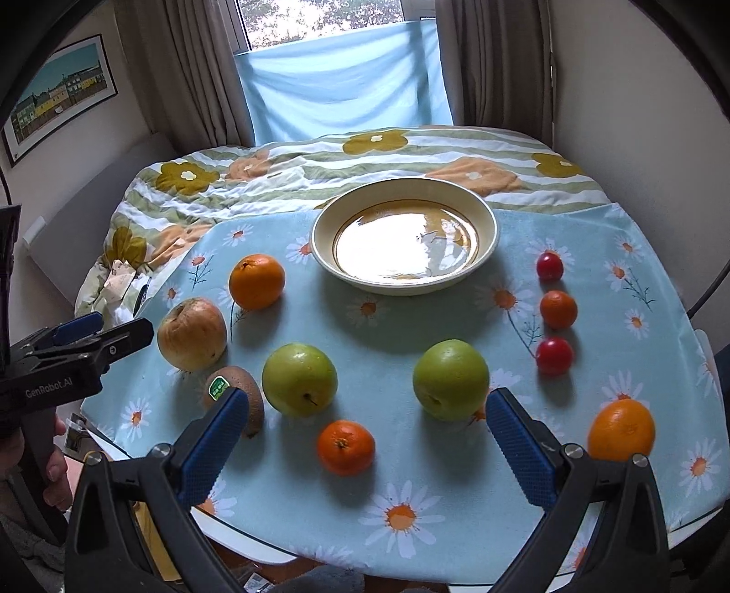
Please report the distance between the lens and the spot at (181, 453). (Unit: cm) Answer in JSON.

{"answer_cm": 6.5}

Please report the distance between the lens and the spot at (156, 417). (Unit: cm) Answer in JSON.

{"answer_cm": 21.6}

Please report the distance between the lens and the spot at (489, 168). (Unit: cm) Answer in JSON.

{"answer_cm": 73.0}

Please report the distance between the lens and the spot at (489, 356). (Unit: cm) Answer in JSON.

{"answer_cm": 20.8}

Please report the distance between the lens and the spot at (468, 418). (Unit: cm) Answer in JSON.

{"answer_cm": 18.2}

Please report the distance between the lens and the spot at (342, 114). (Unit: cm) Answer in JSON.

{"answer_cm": 126.0}

